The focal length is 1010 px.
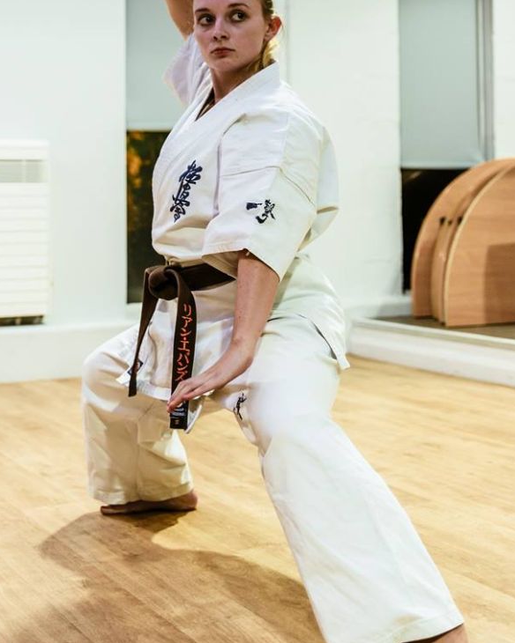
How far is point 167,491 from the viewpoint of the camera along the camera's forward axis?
2373 mm

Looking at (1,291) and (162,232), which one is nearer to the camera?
(162,232)

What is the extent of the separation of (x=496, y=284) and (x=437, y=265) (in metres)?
0.29

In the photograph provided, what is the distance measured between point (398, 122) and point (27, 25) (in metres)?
1.95

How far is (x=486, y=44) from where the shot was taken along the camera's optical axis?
17.9 feet

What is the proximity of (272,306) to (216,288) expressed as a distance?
0.58ft

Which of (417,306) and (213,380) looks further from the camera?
(417,306)

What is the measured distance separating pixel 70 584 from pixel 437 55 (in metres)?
4.15

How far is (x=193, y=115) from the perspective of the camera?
78.0 inches

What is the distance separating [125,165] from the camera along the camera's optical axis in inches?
180

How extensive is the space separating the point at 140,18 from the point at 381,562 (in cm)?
365

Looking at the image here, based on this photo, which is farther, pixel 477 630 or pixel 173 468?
pixel 173 468

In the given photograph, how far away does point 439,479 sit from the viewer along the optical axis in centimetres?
267

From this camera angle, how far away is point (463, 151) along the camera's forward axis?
5.43 m

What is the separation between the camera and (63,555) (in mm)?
2103

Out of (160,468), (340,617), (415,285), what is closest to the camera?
(340,617)

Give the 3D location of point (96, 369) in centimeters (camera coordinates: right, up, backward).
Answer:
(-35, -10, -218)

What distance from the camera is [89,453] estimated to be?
7.51 feet

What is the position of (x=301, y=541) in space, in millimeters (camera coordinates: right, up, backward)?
(67, -337, -1551)

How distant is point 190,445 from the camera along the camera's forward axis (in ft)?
10.1

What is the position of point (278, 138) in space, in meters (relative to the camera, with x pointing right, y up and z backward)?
(0.04, 0.31, -1.73)

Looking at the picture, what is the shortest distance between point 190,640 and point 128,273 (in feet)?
10.4

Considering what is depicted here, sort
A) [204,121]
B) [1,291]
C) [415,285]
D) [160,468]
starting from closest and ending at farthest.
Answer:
[204,121] → [160,468] → [1,291] → [415,285]
